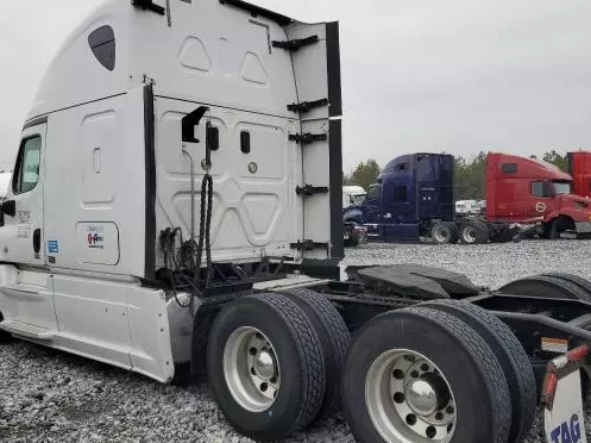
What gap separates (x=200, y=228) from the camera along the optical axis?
473cm

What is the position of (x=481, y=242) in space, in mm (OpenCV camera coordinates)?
(6425, 721, 20118)

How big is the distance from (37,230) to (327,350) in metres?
3.51

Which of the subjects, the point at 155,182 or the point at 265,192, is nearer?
the point at 155,182

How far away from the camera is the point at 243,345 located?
4067 mm

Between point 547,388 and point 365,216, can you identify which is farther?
point 365,216

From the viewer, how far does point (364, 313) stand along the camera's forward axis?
406 cm

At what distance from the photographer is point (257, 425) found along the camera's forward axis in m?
3.77

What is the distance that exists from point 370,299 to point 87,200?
2.66m

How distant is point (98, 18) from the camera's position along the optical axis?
5054 millimetres

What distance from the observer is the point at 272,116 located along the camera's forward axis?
5.59 m

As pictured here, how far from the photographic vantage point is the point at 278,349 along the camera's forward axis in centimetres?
367

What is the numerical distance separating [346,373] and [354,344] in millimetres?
175

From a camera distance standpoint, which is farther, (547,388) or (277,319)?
(277,319)

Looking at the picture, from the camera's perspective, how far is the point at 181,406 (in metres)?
4.51

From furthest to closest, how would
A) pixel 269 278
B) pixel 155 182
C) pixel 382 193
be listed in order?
pixel 382 193, pixel 269 278, pixel 155 182

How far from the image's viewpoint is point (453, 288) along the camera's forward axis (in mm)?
4453

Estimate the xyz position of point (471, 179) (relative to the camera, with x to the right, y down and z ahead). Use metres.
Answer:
(21.17, -5.07, 69.92)

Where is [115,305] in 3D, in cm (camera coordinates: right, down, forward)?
(-146, 68, 486)

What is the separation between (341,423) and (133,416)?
1550 mm

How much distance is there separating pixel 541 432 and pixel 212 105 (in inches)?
142

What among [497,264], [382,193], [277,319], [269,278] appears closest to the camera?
[277,319]

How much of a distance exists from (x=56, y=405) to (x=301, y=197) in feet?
9.25
